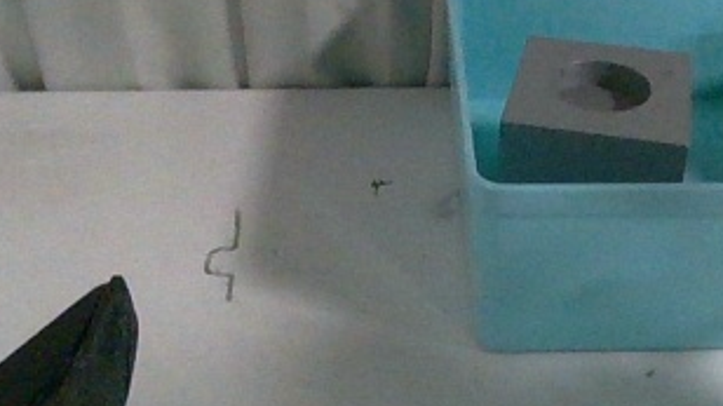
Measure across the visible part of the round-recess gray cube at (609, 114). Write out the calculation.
Real size ≈ 8.6 cm
Endpoints: (505, 108), (690, 119)
Size in the image = √((690 − 505)² + (119 − 108)²) = 185 px
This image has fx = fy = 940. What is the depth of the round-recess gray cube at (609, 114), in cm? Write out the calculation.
Distance = focal length × real size / size in the image = 940 × 8.6 / 185 = 43.7 cm
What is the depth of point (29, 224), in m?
0.514
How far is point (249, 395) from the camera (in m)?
0.416
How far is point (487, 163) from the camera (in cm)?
54.7
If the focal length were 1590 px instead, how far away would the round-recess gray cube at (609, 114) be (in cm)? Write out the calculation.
Distance = focal length × real size / size in the image = 1590 × 8.6 / 185 = 73.9 cm
